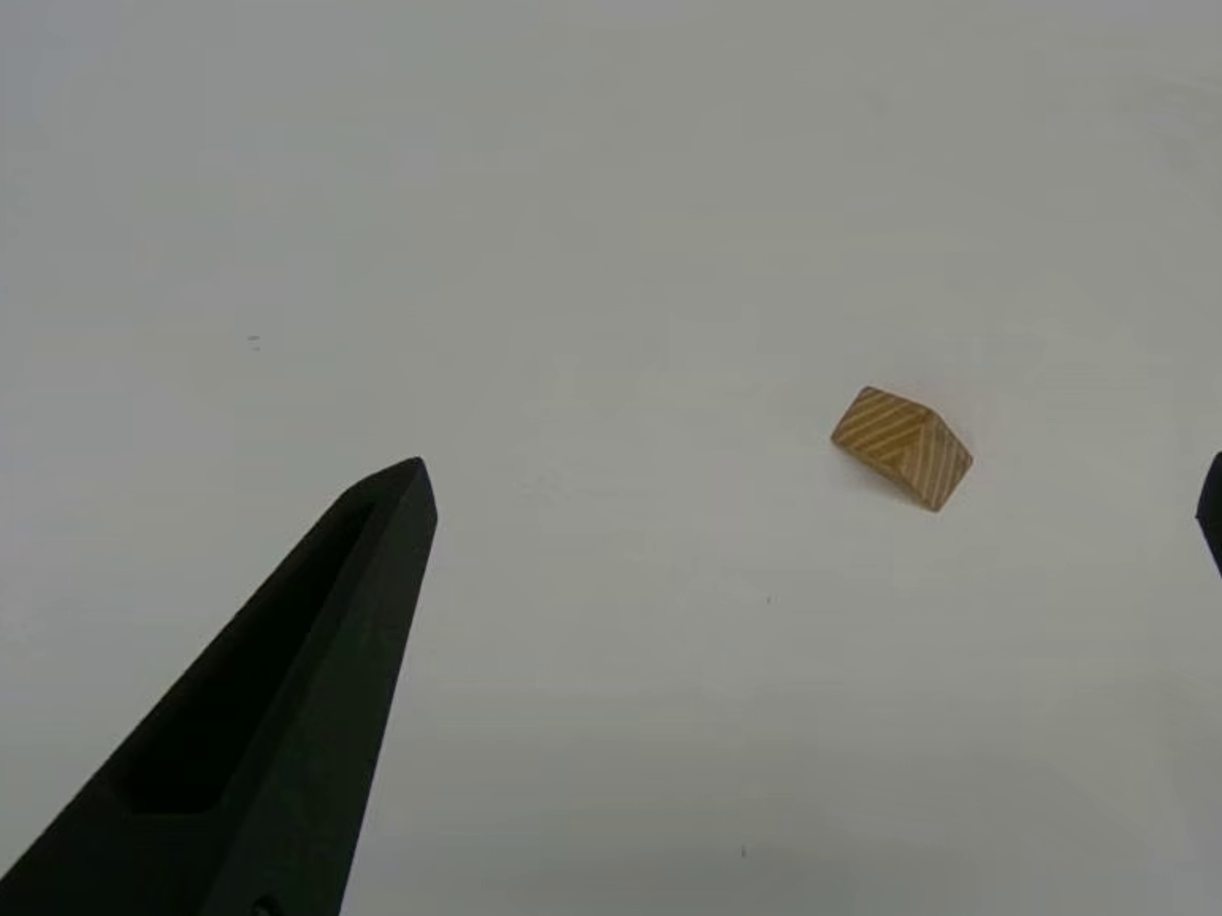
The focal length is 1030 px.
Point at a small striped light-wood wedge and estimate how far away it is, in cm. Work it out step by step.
Position in the image: (901, 447)
Opposite edges: (851, 404), (959, 482)
Apparent size = √((959 − 851)² + (482 − 404)²) = 133 px
Physical size ≈ 4.8 cm
Distance = focal length × physical size ÷ apparent size = 1030 × 4.8 ÷ 133 = 37.2 cm
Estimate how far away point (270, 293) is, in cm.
37.7
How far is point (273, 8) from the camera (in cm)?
38.8
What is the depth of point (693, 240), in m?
0.38
